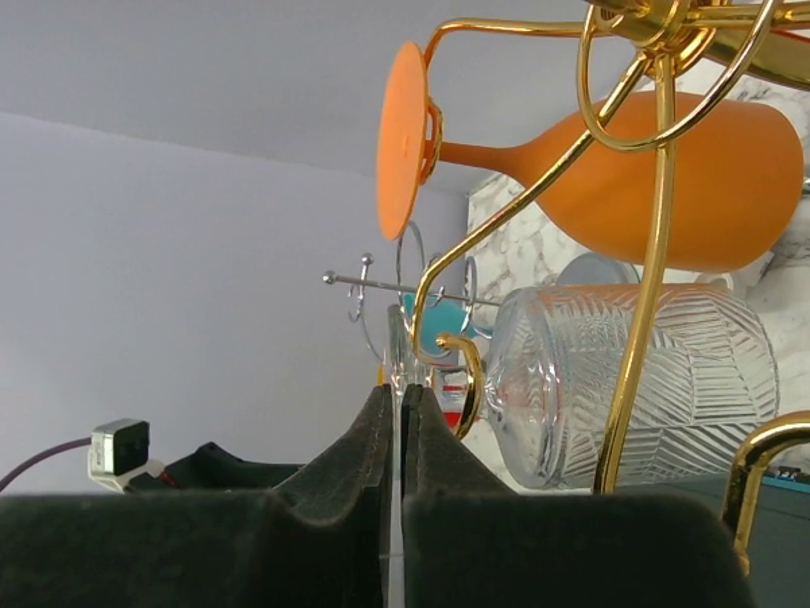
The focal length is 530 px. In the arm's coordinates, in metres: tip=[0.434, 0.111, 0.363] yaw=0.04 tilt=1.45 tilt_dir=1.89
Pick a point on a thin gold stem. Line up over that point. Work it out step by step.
Thin gold stem: at (663, 68)
Spot straight below the gripper: right of the picture
Error right in the picture ≈ 0.081 m (measured in the arm's xy plane; from this camera angle, the point appears left of the landing spot)
Error up in the picture ≈ 0.053 m
Picture right, in the arm's axes = (cos(yaw), sin(yaw)) = (cos(0.04), sin(0.04)) = (0.999, 0.040)
Picture up, in the arm's axes = (-sin(yaw), cos(yaw)) = (-0.040, 0.999)
Move = error right × picture right + error up × picture up = 0.081 × (0.999, 0.040) + 0.053 × (-0.040, 0.999) = (0.079, 0.056) m
New position = tip + move = (0.434, 0.111) + (0.079, 0.056) = (0.513, 0.167) m
Distance to move = √(0.079² + 0.056²) = 0.097 m
Already lined up (within 0.02 m)? 0.097 ≥ 0.02, so no
